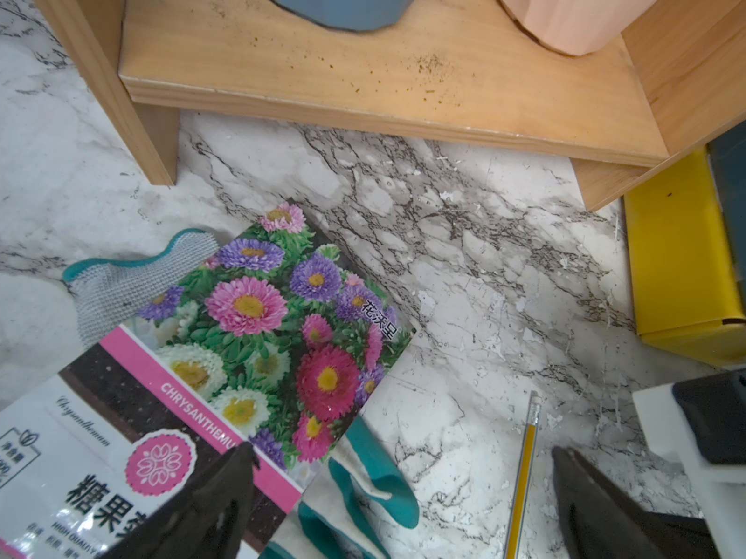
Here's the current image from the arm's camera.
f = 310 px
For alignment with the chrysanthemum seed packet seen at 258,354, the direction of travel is left.
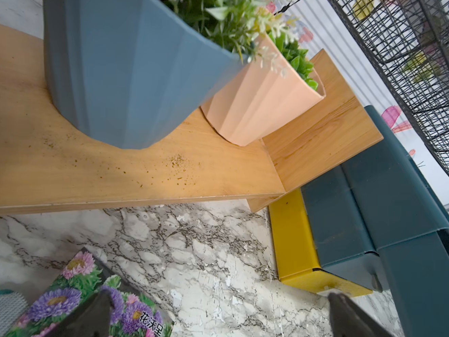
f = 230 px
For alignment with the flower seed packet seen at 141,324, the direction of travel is left.
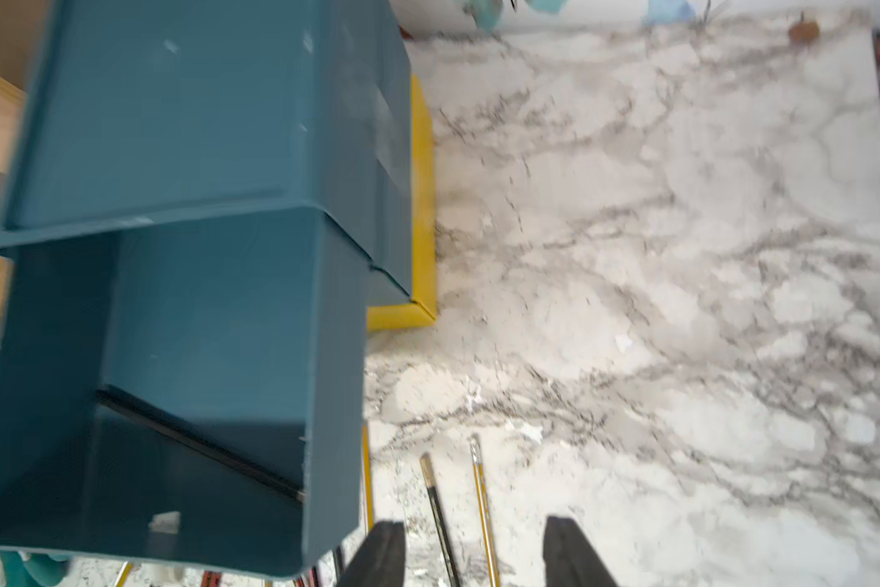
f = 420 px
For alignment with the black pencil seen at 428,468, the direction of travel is left.
